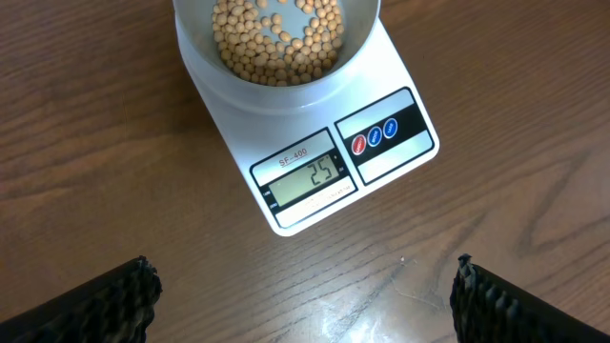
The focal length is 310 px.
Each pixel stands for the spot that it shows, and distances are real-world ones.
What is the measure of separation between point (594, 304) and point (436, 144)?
8.09 inches

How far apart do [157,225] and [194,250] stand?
0.115 ft

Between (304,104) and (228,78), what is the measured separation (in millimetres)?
63

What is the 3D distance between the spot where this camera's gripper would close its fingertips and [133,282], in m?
0.05

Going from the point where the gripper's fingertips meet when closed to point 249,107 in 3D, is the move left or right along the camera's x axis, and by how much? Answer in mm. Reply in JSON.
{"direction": "left", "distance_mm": 39}

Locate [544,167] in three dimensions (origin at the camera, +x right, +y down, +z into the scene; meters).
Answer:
(0.212, -0.004, 0.274)

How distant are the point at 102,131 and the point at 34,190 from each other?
6.7cm

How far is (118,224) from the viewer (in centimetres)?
24.0

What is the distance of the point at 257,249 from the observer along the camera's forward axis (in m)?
0.25

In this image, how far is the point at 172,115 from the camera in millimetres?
249

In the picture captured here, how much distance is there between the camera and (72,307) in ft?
0.21

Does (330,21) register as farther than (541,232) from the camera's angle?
No

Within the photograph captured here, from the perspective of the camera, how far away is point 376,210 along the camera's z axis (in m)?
0.26

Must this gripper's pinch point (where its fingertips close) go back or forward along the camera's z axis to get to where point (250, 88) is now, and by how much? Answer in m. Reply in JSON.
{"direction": "forward", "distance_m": 0.089}

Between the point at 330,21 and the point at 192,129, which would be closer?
the point at 330,21

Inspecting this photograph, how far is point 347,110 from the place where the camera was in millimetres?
239

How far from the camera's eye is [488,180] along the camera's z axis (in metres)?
0.27

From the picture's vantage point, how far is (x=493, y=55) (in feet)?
0.91

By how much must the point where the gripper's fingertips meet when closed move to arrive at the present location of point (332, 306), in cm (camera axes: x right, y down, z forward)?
(2.1, 7.6, 15.6)

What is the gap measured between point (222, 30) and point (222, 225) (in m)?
0.14

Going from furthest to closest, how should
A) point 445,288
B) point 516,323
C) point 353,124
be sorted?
point 445,288 → point 353,124 → point 516,323

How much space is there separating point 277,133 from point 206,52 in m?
0.07

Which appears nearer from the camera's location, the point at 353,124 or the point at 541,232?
the point at 353,124

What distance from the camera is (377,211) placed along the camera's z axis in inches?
10.19

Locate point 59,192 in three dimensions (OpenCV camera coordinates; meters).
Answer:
(-0.192, 0.016, 0.238)

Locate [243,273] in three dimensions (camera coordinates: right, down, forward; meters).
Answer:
(-0.051, 0.081, 0.247)

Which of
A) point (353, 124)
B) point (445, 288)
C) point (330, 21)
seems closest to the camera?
point (330, 21)
